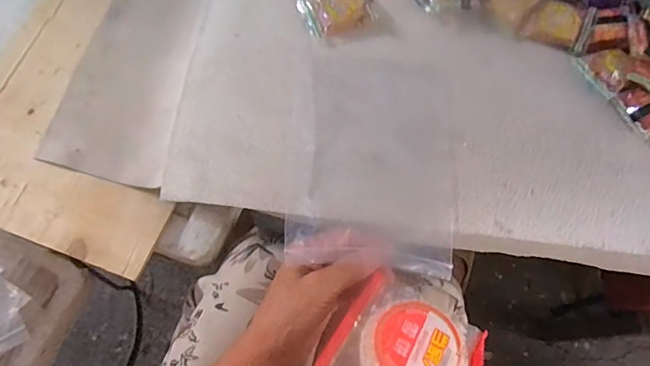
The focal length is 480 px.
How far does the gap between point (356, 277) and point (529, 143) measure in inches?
8.13

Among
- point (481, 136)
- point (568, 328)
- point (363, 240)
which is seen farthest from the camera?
point (568, 328)

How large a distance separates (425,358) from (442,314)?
37 millimetres

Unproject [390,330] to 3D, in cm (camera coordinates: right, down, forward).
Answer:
(4.7, 10.5, 34.0)

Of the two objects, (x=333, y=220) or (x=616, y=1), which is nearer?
(x=333, y=220)

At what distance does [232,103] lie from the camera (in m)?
0.432

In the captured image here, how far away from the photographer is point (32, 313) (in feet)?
1.579

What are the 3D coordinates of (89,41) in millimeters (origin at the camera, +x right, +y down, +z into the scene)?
(-232, -140, 491)

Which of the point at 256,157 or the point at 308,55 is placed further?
the point at 308,55

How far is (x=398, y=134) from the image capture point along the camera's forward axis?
0.435 meters

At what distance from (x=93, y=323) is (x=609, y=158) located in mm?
761

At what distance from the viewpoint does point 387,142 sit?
43.1 cm

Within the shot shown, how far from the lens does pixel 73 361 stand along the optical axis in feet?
2.502

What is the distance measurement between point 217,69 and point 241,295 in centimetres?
20.4

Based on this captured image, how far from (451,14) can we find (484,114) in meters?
0.111

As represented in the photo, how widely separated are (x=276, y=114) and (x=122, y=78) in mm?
169

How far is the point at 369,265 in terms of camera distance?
0.378 metres

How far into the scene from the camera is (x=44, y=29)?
1.611ft

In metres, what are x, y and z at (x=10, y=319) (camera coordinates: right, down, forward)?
(-0.276, 0.121, 0.433)

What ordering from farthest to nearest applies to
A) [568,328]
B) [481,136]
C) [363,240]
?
[568,328]
[481,136]
[363,240]

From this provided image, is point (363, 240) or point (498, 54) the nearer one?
point (363, 240)

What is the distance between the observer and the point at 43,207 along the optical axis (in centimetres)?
43.6

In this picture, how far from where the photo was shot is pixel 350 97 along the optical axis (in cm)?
44.6
